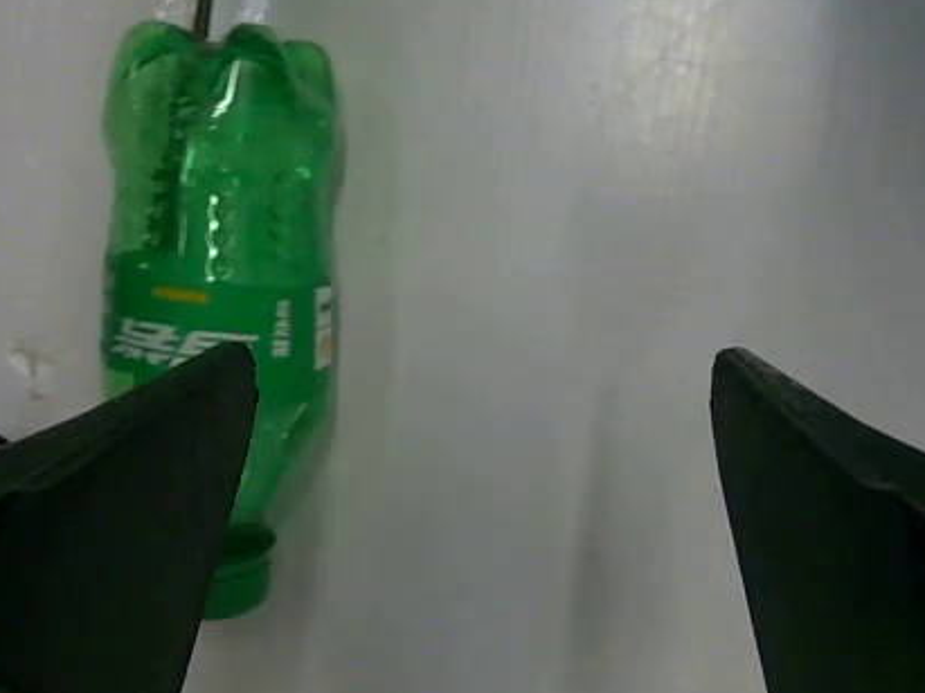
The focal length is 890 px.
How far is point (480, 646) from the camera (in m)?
0.27
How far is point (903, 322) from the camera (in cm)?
26.1
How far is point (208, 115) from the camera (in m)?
0.22
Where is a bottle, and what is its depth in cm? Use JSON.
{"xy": [219, 133], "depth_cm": 22.3}
